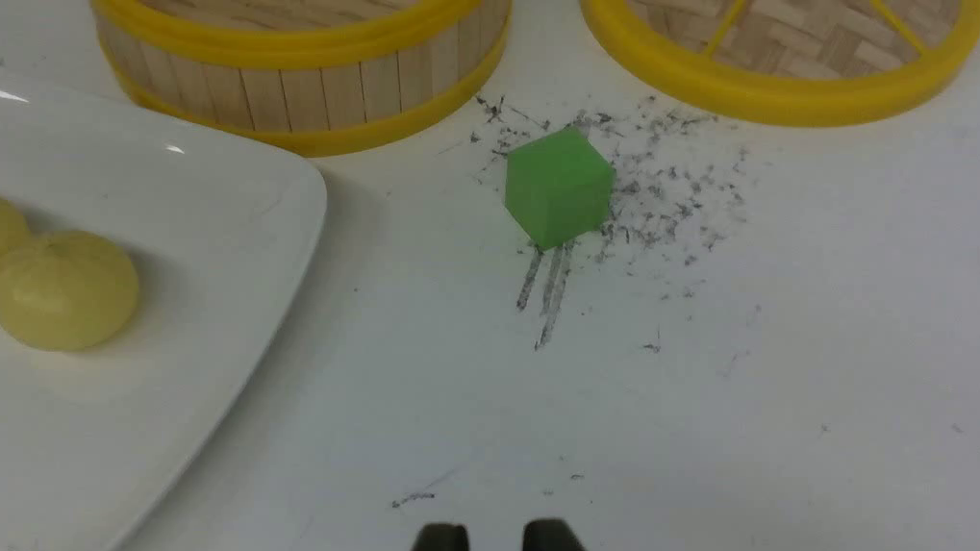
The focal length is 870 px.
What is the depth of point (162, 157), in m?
0.409
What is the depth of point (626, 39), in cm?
46.1
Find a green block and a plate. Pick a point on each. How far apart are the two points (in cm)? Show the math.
Green block: pixel (560, 176), depth ≈ 37.7 cm
Plate: pixel (9, 450), depth ≈ 33.1 cm
Difference in the image plane ≈ 24.2 cm
Depth difference = 37.7 - 33.1 = 4.6 cm
Distance = sqrt(difference in the image plane^2 + depth difference^2) = sqrt(24.2^2 + 4.6^2) = 24.6 cm
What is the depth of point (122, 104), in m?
0.411
